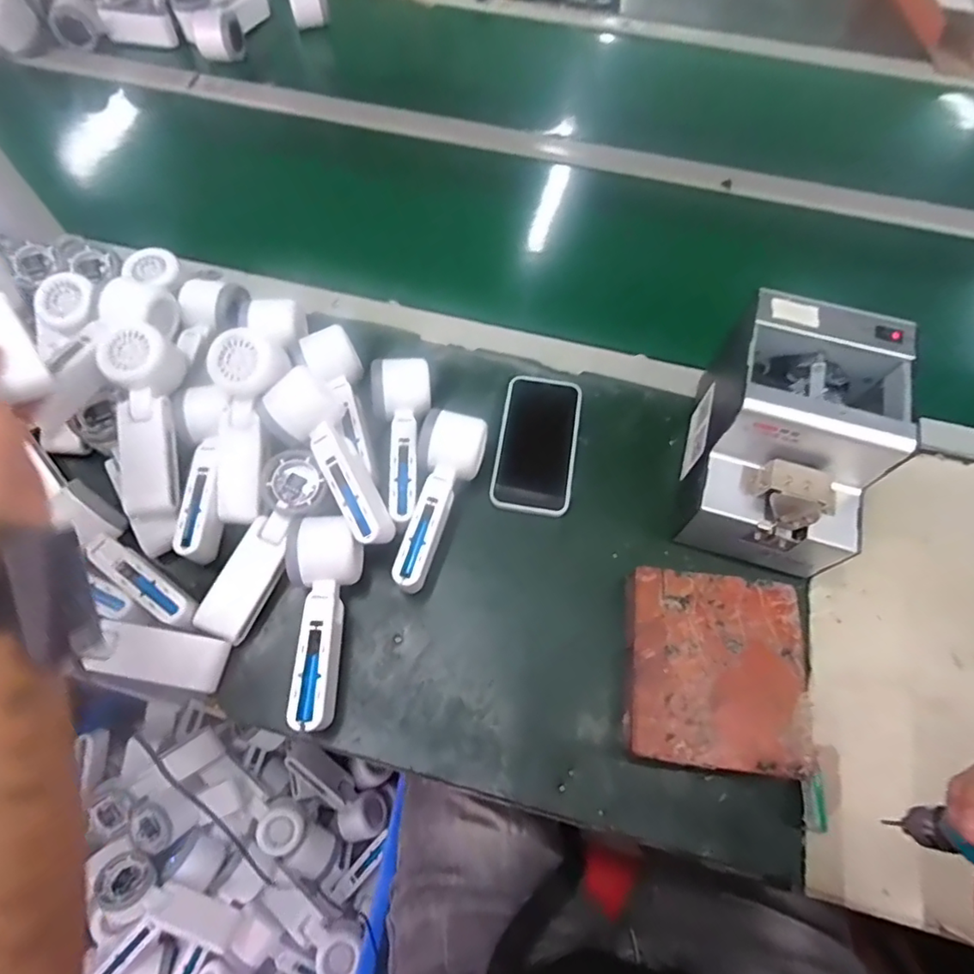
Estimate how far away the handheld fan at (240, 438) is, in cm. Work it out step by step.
Edge pixels: (261, 332), (220, 519)
Actual span ≈ 16.8 cm
Span in the image = √((261 - 220)² + (519 - 332)²) = 191 px
Focal length ≈ 560 px
Depth = focal length × actual span / span in the image = 560 × 16.8 / 191 = 49.3 cm
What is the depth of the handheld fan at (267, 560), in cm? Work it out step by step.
Edge pixels: (308, 452), (217, 638)
Actual span ≈ 17.5 cm
Span in the image = √((308 - 217)² + (638 - 452)²) = 207 px
Depth = focal length × actual span / span in the image = 560 × 17.5 / 207 = 47.3 cm
